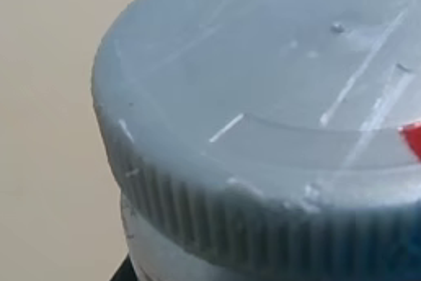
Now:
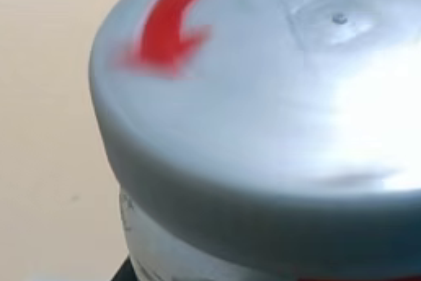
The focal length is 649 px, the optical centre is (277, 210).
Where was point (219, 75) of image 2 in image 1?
moved
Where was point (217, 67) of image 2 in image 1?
moved
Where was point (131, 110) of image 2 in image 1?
on the gripper
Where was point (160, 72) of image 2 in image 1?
moved
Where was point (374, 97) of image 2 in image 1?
moved
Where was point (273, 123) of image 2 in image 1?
moved
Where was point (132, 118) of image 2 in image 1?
on the gripper
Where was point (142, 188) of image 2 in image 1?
on the gripper
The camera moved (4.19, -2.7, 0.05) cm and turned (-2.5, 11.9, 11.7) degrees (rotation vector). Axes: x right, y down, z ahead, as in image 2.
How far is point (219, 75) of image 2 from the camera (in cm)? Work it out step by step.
In image 1: it moved, so can't triangulate
Estimated depth: about 6.5 cm
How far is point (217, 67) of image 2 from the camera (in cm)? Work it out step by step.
In image 1: it moved, so can't triangulate
Estimated depth: about 6.6 cm
